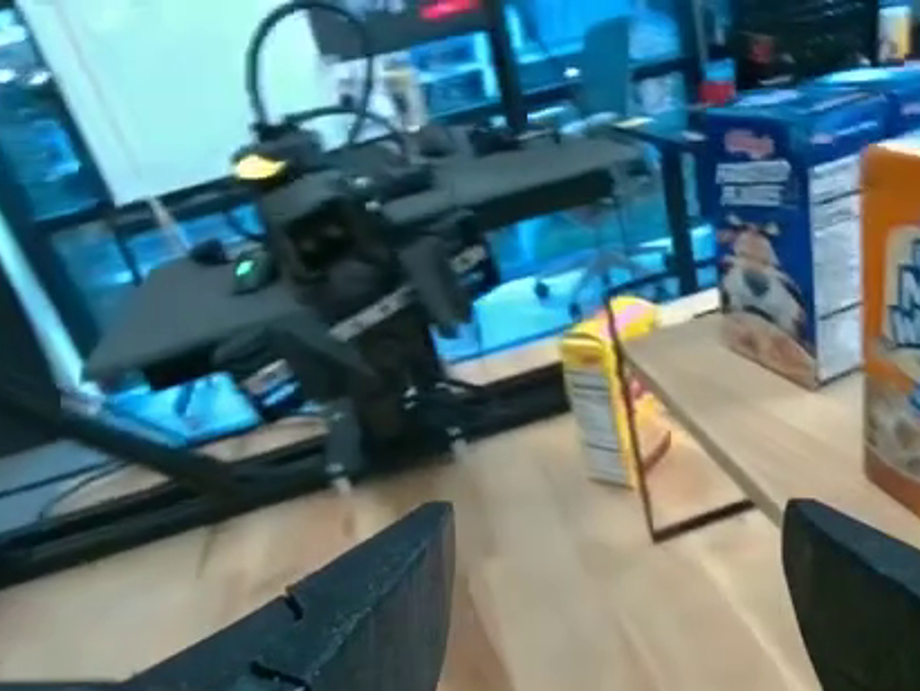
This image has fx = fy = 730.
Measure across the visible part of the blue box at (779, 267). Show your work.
Physical size ≈ 12.6 cm
Opposite edges: (769, 366), (799, 87)
Size in pixels = √((799 − 769)² + (366 − 87)²) = 281 px
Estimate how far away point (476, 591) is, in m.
0.491
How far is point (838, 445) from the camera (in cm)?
29.6
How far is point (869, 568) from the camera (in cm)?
8.0
